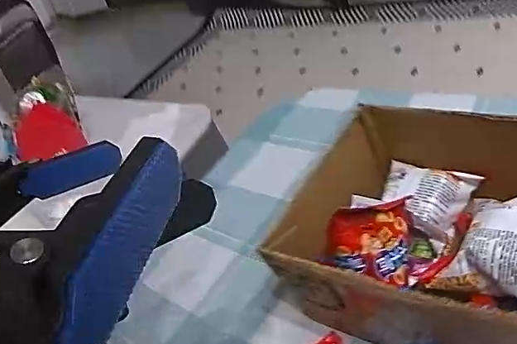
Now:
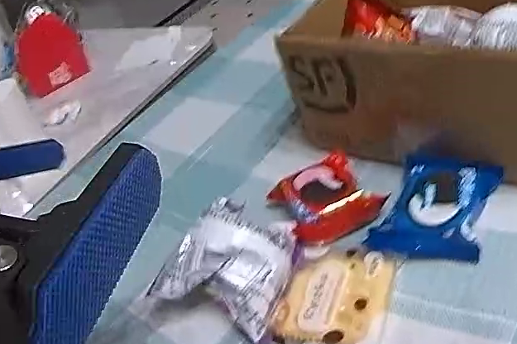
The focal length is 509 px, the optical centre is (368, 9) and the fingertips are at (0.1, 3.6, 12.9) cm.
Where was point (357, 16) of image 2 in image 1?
[340, 239]
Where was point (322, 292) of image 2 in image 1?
out of view
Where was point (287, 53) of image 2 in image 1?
[273, 263]
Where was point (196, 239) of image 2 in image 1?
out of view
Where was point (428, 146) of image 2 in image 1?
out of view
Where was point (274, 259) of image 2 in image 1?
out of view
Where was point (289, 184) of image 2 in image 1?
out of view
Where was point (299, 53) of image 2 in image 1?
[284, 266]
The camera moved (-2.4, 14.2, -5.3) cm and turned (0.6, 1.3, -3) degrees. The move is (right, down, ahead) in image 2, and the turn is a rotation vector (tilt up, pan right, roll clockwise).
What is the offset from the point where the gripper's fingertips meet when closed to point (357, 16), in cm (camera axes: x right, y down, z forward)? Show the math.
In image 1: (340, 239)
Lens distortion: significant, but it mostly cancels in the depth
Corrected for the turn = (340, 239) rotated by (-0.6, -1.3, 3) degrees = (316, 244)
Parallax in y = 244 - 16 = 228 px
Pixels from centre = 244 - 9 = 235 px
Depth = (focal length * move down - pixels from centre * move ahead) / parallax = (509 * 14.2 - 235 * (-5.3)) / 228 = (7227.8 - (-1245.5)) / 228 = 8473.3 / 228 = 37.2 cm
Right of the camera = (x - centre x) * depth / focal length = (357 - 368) * 37.2 / 509 = -0.8 cm
Down from the camera = (y - centre y) * depth / focal length = (16 - 9) * 37.2 / 509 = 0.5 cm
From the fingertips = (right, down, depth) - fingertips = (-0.8, 0.5, 37.2) - (0.1, 3.6, 12.9) = (-0.9, -3.1, 24.3) cm
If I closed now, would that point be between the fingertips? no
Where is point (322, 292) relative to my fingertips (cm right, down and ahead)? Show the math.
In image 1: out of view, so can't triangulate
Depth by eye ~ 25.8 cm
Right of the camera ~ -2.6 cm
Down from the camera ~ 16.2 cm
From the fingertips = (right, down, depth) - fingertips = (-2.6, 16.2, 25.8) - (0.1, 3.6, 12.9) = (-2.7, 12.6, 12.9) cm
If I closed now, would that point be between the fingertips? no
